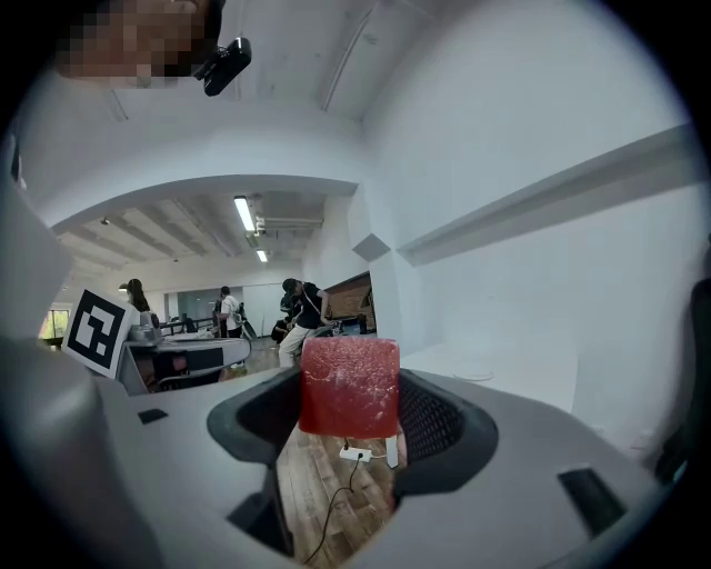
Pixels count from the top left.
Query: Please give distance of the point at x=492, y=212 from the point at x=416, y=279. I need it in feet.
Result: 2.5 feet
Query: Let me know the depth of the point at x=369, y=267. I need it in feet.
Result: 5.4 feet
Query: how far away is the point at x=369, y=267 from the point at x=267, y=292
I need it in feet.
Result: 18.2 feet
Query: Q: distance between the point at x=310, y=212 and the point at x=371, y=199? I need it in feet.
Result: 8.6 feet
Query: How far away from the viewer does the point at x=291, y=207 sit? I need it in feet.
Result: 10.5 feet
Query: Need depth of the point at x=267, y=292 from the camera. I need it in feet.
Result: 19.5 feet
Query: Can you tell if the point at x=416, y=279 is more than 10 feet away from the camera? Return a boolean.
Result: false
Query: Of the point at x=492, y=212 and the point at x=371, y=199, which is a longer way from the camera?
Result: the point at x=371, y=199
